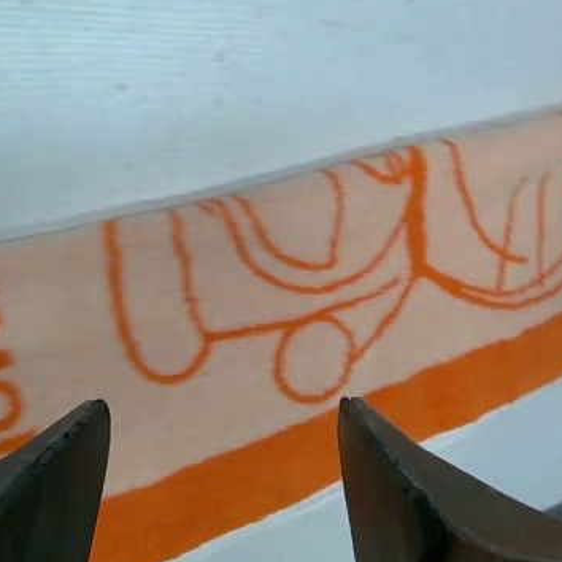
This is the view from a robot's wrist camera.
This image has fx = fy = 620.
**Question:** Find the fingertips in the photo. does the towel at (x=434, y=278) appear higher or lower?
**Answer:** The towel at (x=434, y=278) is higher in the photo.

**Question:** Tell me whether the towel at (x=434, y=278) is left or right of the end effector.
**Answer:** Easy: right.

